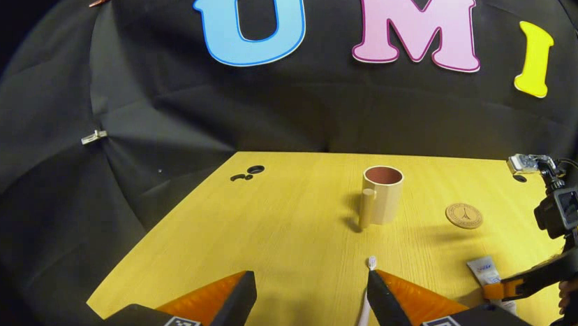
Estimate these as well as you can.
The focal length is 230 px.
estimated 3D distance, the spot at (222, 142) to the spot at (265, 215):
40.0 centimeters.
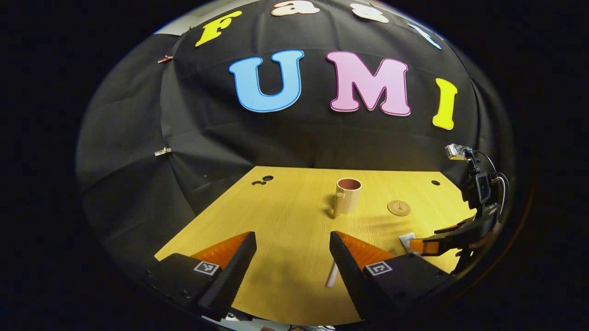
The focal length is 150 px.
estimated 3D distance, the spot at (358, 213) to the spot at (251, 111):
62.7 centimeters.
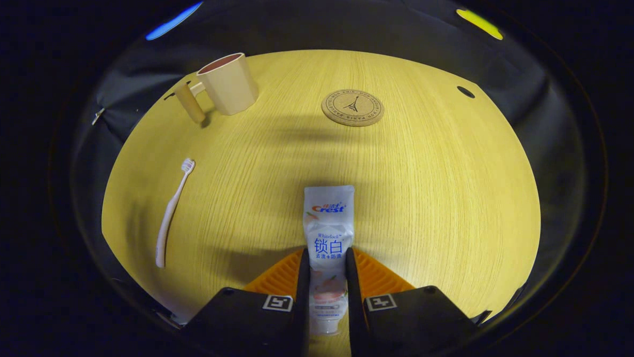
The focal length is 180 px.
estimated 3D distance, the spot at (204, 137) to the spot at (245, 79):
12.0 centimeters.
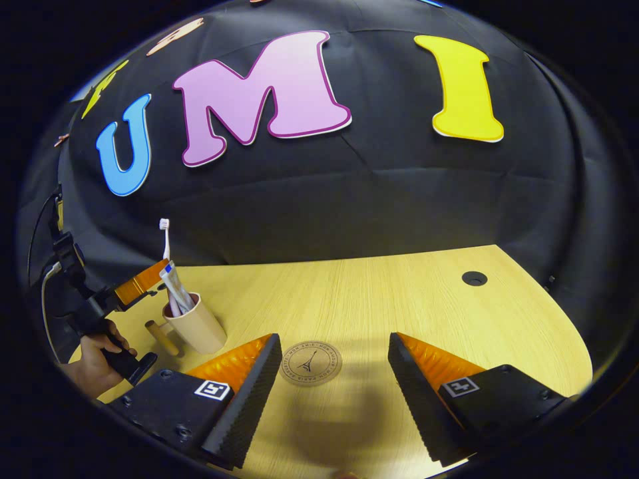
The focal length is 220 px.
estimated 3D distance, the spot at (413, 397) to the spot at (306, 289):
37.8 centimeters.
